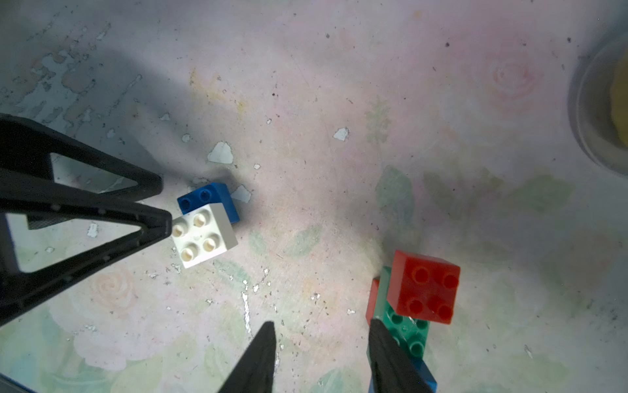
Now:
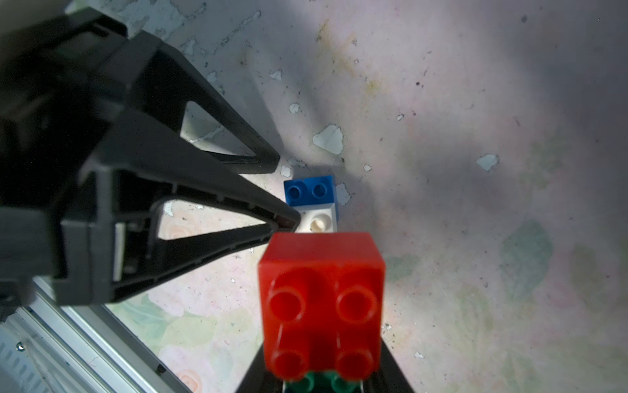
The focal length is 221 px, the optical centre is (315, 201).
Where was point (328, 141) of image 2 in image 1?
[220, 155]
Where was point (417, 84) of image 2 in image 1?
[273, 94]
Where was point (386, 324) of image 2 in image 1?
[315, 294]
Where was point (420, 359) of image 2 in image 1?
[352, 315]
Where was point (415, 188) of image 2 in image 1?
[298, 170]
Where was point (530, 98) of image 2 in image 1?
[352, 83]
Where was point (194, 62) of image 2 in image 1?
[92, 125]
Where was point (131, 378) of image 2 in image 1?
out of view
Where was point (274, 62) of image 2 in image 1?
[161, 108]
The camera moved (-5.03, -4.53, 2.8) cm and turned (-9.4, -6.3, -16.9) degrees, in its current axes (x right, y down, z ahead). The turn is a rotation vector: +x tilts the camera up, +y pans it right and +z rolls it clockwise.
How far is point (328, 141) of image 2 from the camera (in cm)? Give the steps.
Match in image 1: (220, 155)
Lens distortion: small
Corrected for the turn = (220, 155) rotated by (9.4, 6.3, 16.9) degrees = (266, 95)
Shift in x = 266 - 328 = -62 px
Pixels from centre = 266 - 315 = -49 px
Depth = (focal length * move right - pixels from centre * move ahead) / shift = (221 * (-5.03) - (-49) * 2.8) / (-62) = (-1111.63 - (-137.2)) / (-62) = -974.43 / (-62) = 15.7 cm
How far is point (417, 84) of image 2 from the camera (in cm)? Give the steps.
Match in image 1: (273, 94)
Lens distortion: small, but non-square pixels can throw off triangulation
Estimated depth: about 14.0 cm
